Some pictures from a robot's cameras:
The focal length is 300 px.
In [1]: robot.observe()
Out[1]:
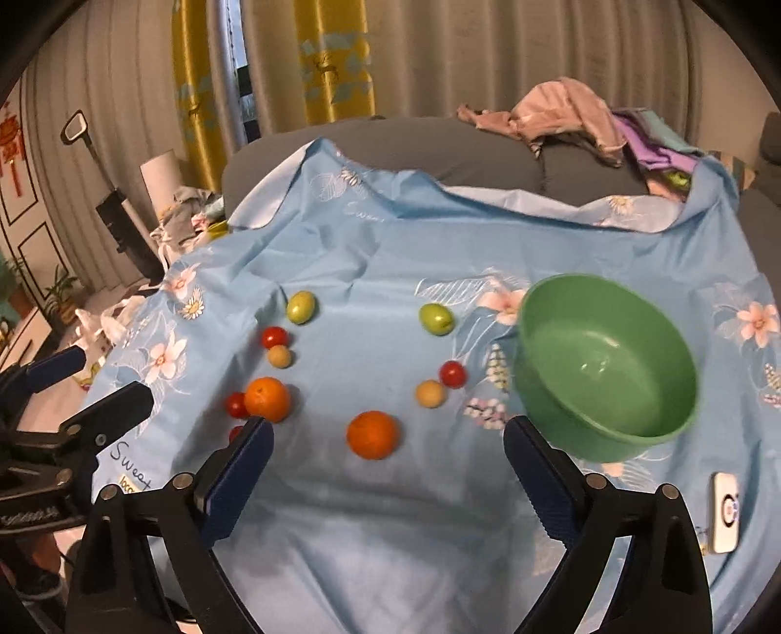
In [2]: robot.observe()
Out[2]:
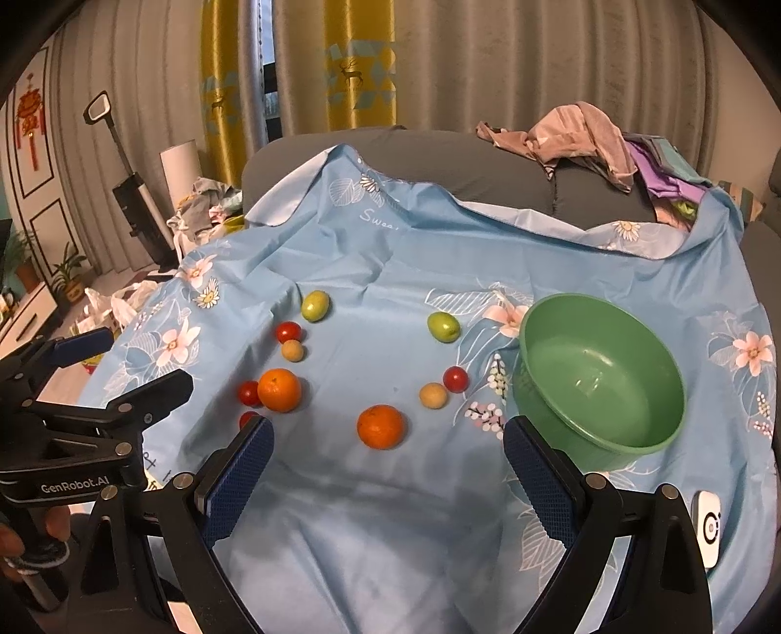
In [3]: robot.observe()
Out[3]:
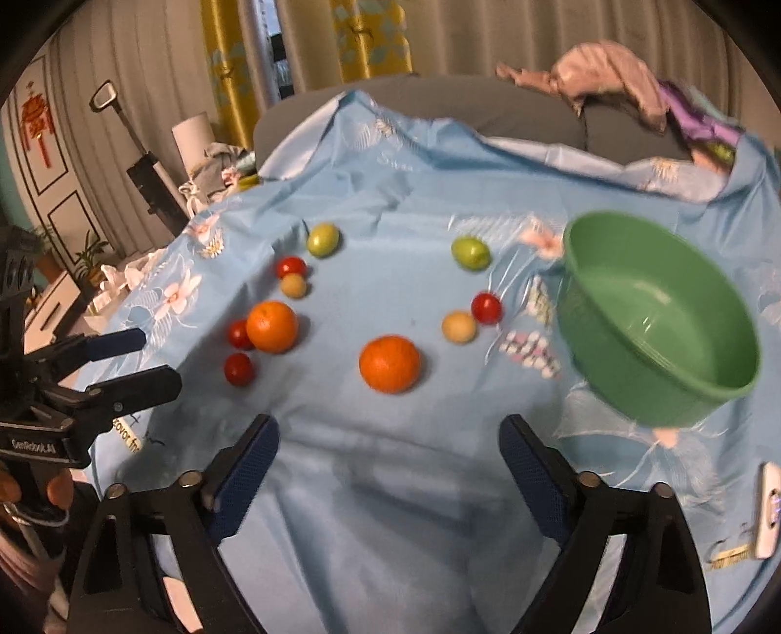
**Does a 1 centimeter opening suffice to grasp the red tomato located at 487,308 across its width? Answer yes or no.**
no

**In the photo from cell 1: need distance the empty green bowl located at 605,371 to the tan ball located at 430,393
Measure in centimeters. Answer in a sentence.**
The vector from the empty green bowl located at 605,371 to the tan ball located at 430,393 has a length of 21.0 centimeters.

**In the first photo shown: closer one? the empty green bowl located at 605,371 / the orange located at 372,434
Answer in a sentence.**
Between the empty green bowl located at 605,371 and the orange located at 372,434, the one closer to the camera is the orange.

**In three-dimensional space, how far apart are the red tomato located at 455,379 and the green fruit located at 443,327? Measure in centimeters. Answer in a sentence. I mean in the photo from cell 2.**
The distance of the red tomato located at 455,379 from the green fruit located at 443,327 is about 7.8 centimeters.

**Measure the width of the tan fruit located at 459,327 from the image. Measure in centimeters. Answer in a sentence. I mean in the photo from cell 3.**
Measured across, the tan fruit located at 459,327 comes to 2.9 centimeters.

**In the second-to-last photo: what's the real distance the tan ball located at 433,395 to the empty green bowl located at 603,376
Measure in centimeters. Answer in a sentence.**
The actual distance between the tan ball located at 433,395 and the empty green bowl located at 603,376 is close to 22.3 centimeters.

